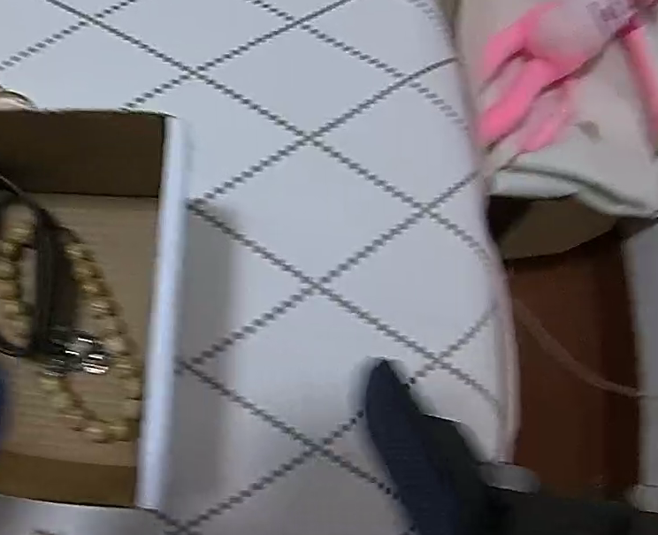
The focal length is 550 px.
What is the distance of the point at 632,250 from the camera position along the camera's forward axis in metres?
0.698

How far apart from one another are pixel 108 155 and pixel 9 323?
0.081 metres

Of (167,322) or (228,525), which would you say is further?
(228,525)

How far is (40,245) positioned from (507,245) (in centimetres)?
55.7

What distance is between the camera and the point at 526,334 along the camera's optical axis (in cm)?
72.6

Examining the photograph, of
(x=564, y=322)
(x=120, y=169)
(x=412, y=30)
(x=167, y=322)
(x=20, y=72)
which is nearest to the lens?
(x=167, y=322)

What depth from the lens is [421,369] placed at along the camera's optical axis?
0.229 m

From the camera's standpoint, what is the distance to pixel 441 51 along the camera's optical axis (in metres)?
0.273

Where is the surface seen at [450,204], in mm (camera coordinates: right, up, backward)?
(57, 28, -249)

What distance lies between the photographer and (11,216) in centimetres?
19.5

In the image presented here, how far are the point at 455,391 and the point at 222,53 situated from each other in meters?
0.187

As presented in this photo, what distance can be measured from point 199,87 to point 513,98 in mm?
439

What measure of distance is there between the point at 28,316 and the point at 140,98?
0.358ft

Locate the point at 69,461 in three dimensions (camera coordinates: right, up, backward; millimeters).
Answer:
(-96, -78, -185)

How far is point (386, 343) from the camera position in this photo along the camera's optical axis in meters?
0.228

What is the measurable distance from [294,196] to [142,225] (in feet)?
0.216

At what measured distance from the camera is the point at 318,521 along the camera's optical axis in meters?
0.206

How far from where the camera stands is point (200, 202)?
223 millimetres

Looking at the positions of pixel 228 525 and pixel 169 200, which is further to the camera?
pixel 228 525

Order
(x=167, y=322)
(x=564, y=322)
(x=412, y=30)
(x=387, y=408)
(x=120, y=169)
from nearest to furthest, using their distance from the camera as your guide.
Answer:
(x=387, y=408), (x=167, y=322), (x=120, y=169), (x=412, y=30), (x=564, y=322)

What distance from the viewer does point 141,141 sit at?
16.8 centimetres

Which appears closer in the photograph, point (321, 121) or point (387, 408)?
point (387, 408)

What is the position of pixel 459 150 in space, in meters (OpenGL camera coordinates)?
(0.066, 0.055, -0.259)
